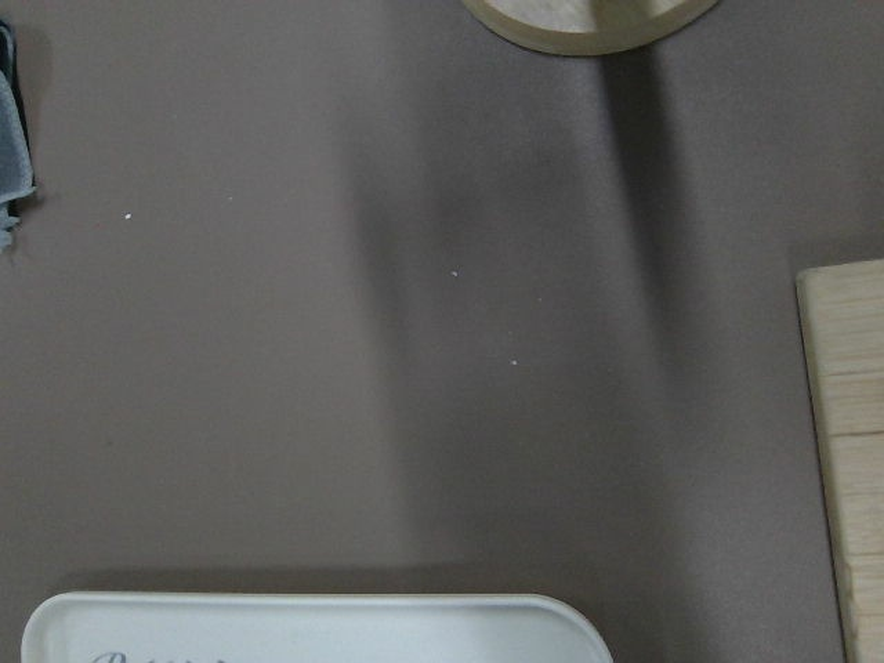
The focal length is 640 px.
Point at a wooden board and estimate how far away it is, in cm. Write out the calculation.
Position in the image: (843, 297)
Edges: (841, 265), (841, 605)
Span in the image = 605 − 265 = 340 px
Physical span ≈ 13.1 cm
Depth = focal length × physical span ÷ span in the image = 640 × 13.1 ÷ 340 = 24.7 cm
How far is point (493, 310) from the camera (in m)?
0.290
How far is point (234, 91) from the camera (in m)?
0.325
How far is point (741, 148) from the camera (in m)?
0.264
